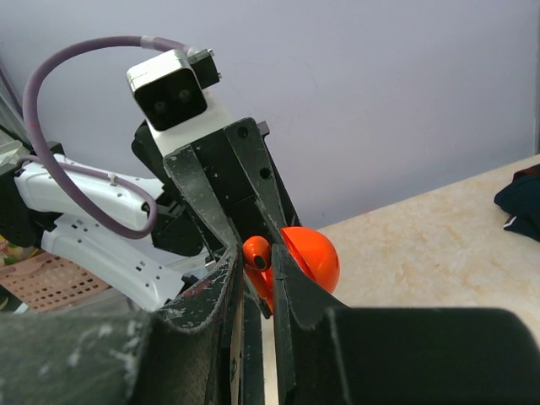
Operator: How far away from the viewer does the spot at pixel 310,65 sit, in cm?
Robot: 63.7 centimeters
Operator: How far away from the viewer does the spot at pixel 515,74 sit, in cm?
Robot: 66.8 centimeters
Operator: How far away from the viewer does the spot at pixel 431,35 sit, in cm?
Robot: 62.4 centimeters
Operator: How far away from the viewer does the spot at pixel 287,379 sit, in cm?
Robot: 6.7 centimeters
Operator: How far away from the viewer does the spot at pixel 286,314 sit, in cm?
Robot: 7.8 centimeters
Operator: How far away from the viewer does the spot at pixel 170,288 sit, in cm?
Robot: 47.4 centimeters
